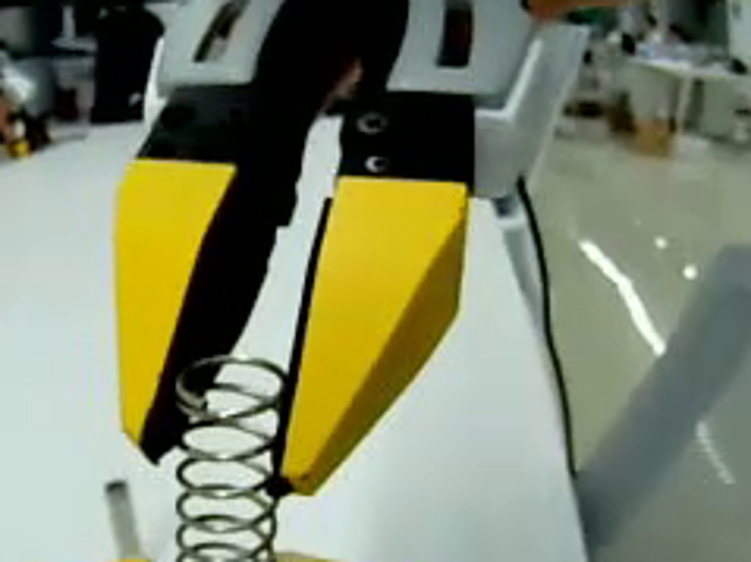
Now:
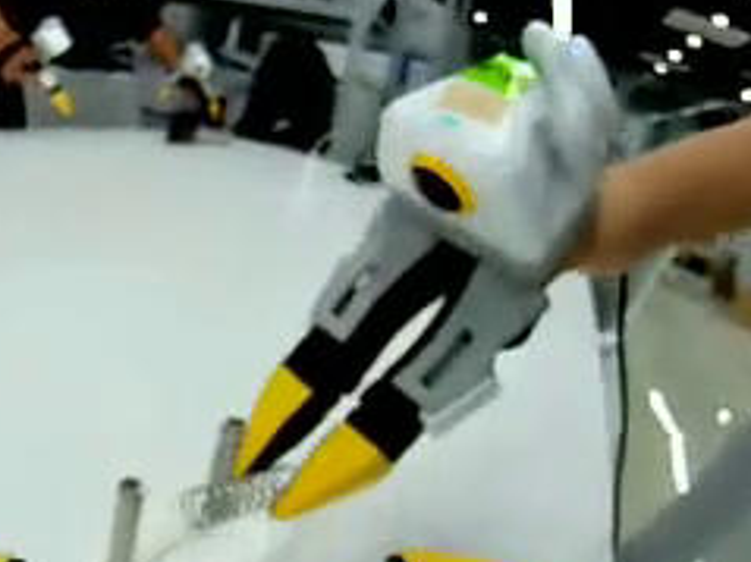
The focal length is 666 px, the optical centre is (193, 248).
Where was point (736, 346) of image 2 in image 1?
[651, 176]
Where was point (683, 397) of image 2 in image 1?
[615, 241]
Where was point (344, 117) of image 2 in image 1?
hidden
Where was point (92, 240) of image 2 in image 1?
out of view
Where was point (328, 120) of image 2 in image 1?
hidden
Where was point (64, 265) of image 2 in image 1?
out of view
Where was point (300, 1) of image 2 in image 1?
out of view
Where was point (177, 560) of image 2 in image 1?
out of view
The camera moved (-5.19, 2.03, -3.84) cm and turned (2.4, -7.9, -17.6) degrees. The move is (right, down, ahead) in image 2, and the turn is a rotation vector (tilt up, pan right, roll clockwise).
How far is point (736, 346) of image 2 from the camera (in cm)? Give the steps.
In image 1: (651, 176)
Lens distortion: too large to triangulate
Depth ≈ 313.3 cm
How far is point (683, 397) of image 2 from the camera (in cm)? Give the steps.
In image 1: (615, 241)
Lens distortion: too large to triangulate
Depth ≈ 236.5 cm
